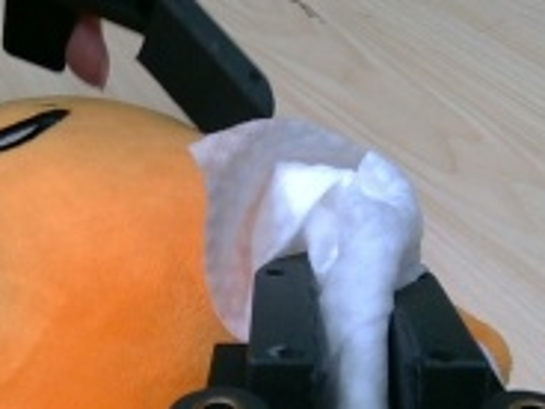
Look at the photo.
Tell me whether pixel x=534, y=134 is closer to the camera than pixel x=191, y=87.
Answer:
no
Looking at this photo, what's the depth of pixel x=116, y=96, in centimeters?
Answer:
32.9 cm, roughly.
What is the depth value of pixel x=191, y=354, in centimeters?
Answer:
Estimated at 9.9 cm.
